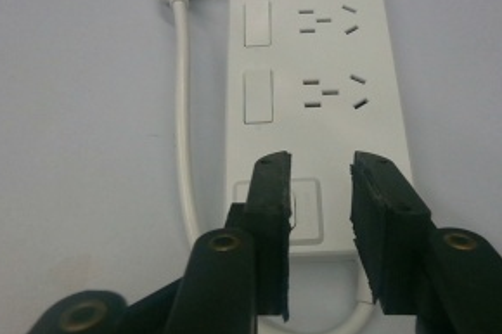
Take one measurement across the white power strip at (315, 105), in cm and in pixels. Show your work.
Actual size ≈ 8.3 cm
Endpoints: (227, 105), (399, 105)
Size in the image = 399 - 227 = 172 px
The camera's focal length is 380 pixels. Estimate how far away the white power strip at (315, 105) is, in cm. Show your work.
Depth = focal length · actual size / size in the image = 380 · 8.3 / 172 = 18.3 cm
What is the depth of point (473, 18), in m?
0.226
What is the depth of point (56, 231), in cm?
19.0
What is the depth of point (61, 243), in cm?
18.7
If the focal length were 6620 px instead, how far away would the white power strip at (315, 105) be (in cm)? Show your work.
Depth = focal length · actual size / size in the image = 6620 · 8.3 / 172 = 319.5 cm
